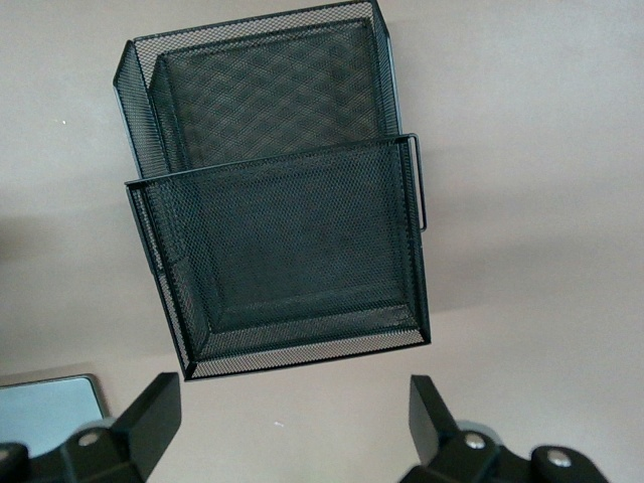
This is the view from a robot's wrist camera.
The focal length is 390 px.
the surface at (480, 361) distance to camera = 54.7 cm
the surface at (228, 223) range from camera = 48.8 cm
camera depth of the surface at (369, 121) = 46.4 cm
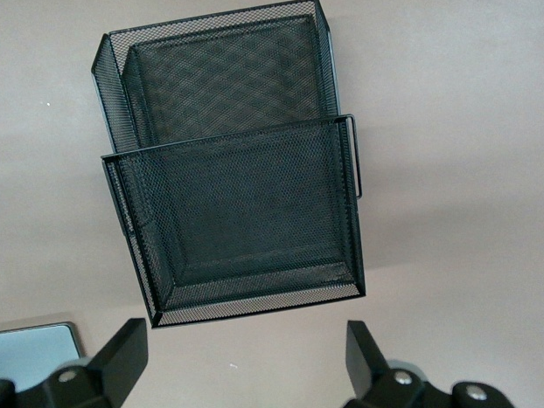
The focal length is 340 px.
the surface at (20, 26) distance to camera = 44.2 cm
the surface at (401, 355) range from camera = 56.6 cm
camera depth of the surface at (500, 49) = 45.0 cm
